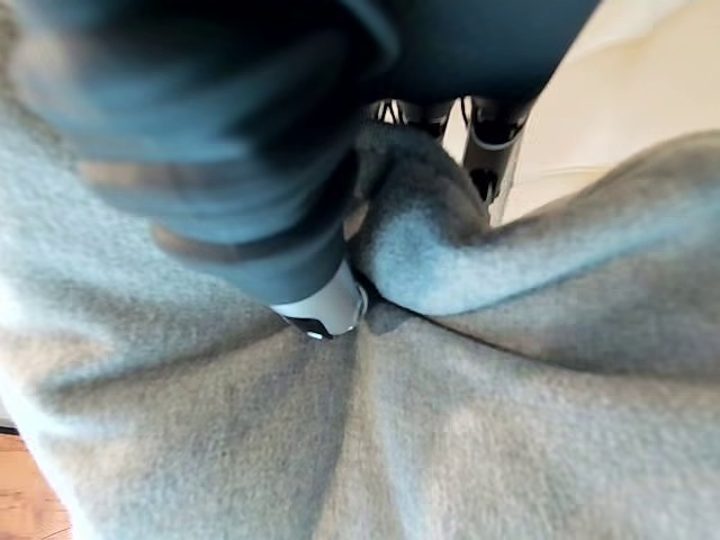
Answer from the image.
Would you say pixel (638, 285) is behind pixel (406, 357), depth-wise, from the camera's view? Return a boolean.
false

depth of pixel (131, 518)
Report lengths in millimeters.
81 millimetres

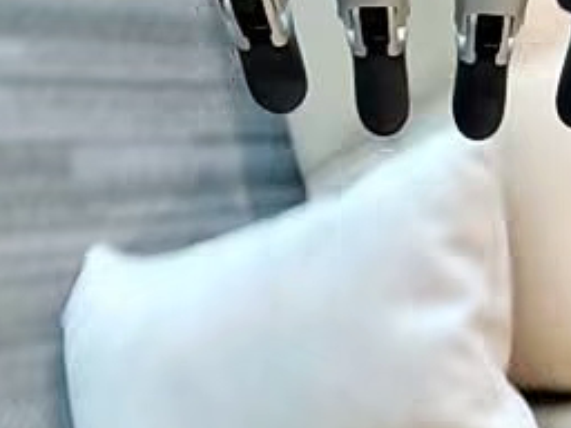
Would you say pixel (177, 331) is behind pixel (132, 228), depth-wise, from the camera's view? Return a boolean.
false

depth of pixel (547, 152)
Report lengths in millimeters.
378 millimetres

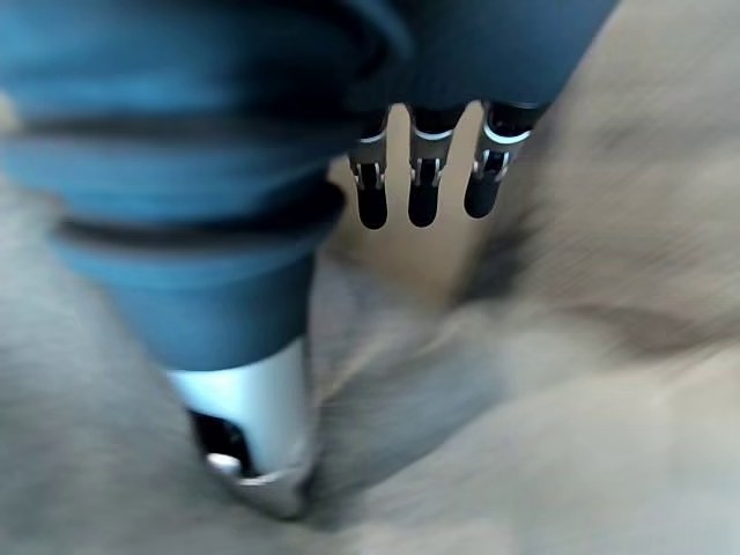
Would you say pixel (629, 158) is behind pixel (496, 36), depth-wise, from the camera's view? Return a boolean.
true

depth of pixel (659, 145)
Report lengths in millimeters.
295 millimetres

